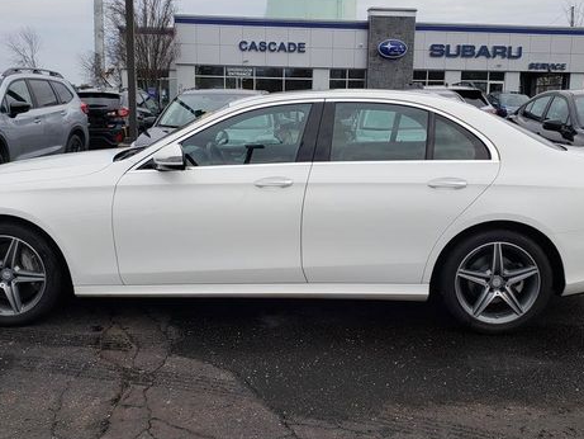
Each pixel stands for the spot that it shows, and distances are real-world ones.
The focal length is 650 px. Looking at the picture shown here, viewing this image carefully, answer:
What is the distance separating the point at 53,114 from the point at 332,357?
7.94 m

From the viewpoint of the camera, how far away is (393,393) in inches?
141

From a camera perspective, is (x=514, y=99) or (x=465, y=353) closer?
(x=465, y=353)

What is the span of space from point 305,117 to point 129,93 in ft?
30.6

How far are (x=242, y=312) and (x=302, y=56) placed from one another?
33895 millimetres

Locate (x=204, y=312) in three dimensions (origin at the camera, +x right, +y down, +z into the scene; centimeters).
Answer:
(-64, 68, 476)

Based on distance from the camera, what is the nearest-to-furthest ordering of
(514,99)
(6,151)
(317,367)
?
(317,367) < (6,151) < (514,99)

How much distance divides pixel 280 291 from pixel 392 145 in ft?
3.99

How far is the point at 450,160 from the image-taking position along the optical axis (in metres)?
4.25

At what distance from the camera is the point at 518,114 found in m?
11.0

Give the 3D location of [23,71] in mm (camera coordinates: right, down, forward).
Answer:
(-4220, -2319, 10087)

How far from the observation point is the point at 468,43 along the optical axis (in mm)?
38327

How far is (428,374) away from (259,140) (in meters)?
1.85

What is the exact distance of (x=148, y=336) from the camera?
14.1ft

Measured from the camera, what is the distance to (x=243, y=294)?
167 inches

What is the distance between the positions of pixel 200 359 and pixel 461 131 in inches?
88.5

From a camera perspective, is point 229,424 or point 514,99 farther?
point 514,99

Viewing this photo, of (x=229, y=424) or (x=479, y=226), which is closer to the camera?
(x=229, y=424)

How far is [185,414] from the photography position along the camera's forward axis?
332 centimetres

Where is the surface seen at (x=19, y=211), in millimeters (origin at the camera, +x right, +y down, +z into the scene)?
(-1777, -54, 4208)

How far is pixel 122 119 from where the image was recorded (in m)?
14.5

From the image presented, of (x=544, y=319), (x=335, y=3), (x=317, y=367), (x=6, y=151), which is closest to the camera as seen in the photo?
(x=317, y=367)

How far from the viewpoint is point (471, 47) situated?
126 feet
